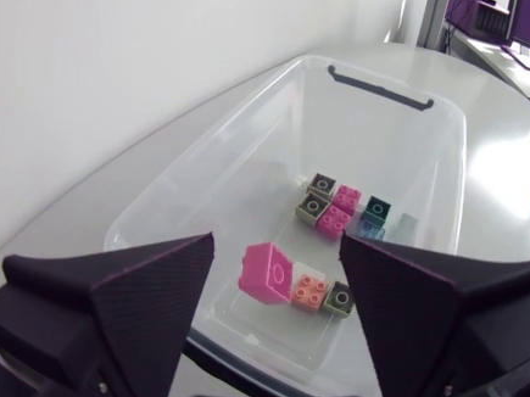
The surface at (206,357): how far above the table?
16 centimetres
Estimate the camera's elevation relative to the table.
31 centimetres
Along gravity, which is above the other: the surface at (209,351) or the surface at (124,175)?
the surface at (209,351)
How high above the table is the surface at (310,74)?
16 centimetres
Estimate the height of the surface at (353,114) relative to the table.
12 centimetres
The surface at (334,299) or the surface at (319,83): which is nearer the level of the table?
the surface at (334,299)
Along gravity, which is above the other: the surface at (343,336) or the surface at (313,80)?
the surface at (313,80)
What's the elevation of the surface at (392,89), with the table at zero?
17 centimetres
